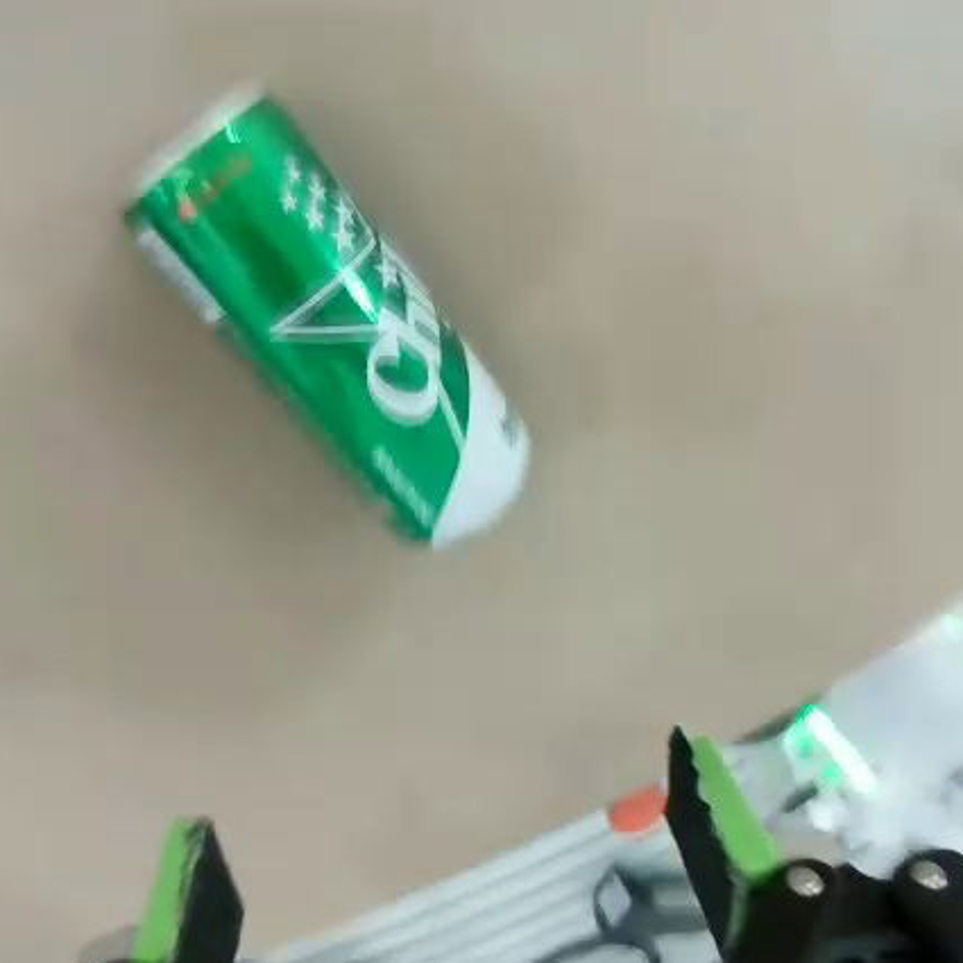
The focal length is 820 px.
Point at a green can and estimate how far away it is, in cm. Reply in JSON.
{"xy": [248, 223], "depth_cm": 17.8}
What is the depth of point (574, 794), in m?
0.365
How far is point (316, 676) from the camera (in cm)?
30.6
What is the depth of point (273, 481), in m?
0.267
